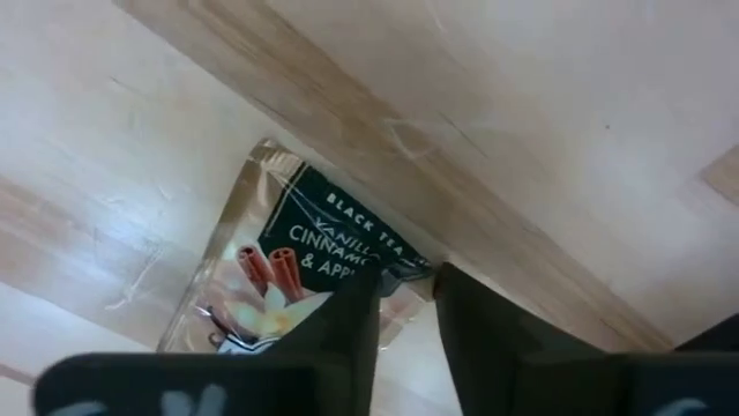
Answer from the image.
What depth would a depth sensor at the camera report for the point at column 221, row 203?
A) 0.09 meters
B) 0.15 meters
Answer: A
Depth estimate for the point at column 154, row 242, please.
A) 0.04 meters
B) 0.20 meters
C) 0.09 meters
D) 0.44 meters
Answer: C
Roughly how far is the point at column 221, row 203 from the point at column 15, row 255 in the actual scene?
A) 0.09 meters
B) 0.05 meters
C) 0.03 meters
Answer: B
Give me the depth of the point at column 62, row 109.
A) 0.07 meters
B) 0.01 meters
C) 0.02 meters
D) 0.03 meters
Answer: A
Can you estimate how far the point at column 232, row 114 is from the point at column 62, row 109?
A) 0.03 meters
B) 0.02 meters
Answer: A
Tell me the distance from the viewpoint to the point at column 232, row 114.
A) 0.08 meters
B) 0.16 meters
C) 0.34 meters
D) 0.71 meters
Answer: A
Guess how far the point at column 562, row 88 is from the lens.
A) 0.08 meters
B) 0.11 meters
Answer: A
